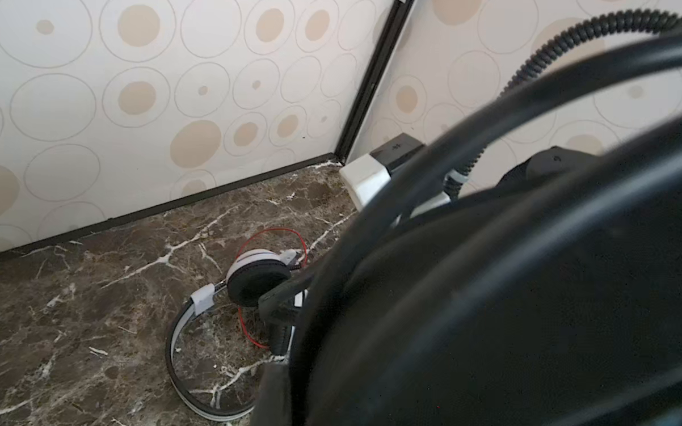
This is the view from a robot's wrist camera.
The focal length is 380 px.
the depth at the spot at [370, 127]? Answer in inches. 38.3 in.
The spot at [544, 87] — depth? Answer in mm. 67 mm.
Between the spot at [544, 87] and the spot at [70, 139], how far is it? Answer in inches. 24.9 in.
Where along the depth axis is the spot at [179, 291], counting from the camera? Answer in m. 0.603 m.
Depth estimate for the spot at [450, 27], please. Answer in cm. 76.0 cm.
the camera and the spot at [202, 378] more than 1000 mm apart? Nope.
